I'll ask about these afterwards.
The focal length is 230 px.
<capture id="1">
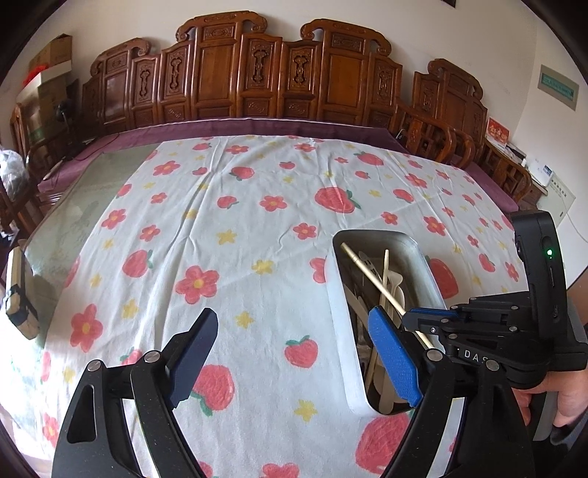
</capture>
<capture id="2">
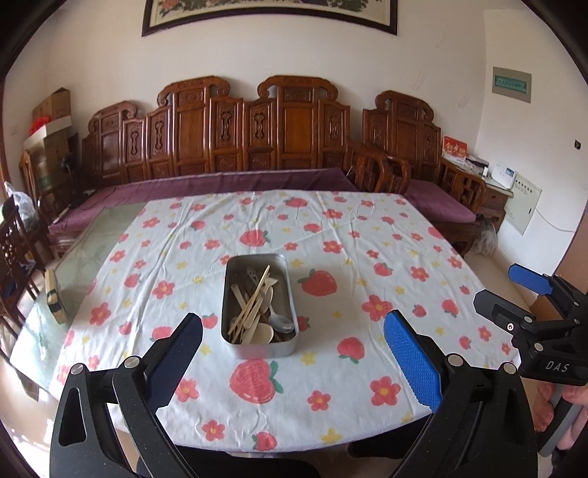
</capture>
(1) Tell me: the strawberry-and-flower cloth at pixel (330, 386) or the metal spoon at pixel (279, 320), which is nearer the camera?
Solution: the strawberry-and-flower cloth
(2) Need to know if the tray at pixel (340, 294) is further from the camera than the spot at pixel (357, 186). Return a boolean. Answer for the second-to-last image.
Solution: false
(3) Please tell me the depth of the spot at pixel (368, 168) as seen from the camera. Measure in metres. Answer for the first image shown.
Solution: approx. 0.505 meters
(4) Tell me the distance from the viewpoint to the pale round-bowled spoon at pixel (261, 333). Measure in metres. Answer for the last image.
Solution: approx. 0.361 meters
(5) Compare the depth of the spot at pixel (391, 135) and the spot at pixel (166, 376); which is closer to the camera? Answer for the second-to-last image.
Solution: the spot at pixel (166, 376)
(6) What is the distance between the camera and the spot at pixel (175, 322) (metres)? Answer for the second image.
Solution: approx. 0.382 meters
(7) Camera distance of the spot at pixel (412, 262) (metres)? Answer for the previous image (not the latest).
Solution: approx. 0.277 meters
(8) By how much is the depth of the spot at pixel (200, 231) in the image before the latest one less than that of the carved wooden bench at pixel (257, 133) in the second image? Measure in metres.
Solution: 0.981 meters
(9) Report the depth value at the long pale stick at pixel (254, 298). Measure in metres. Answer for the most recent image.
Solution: approx. 0.410 meters
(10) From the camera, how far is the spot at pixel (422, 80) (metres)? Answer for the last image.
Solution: approx. 1.156 meters
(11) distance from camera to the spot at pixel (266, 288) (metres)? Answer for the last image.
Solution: approx. 0.438 meters
